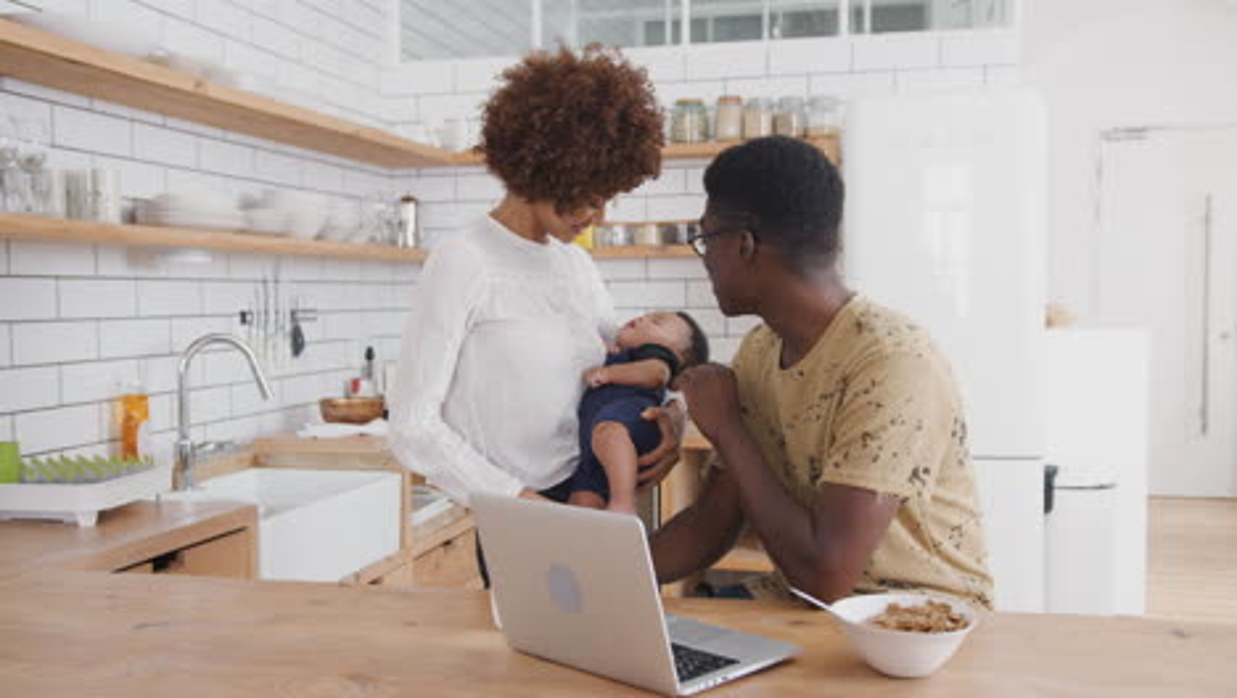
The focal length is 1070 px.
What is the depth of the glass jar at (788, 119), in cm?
414.8
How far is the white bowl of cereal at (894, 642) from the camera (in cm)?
122.2
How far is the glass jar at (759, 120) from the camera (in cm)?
418.6
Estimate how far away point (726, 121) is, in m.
4.176
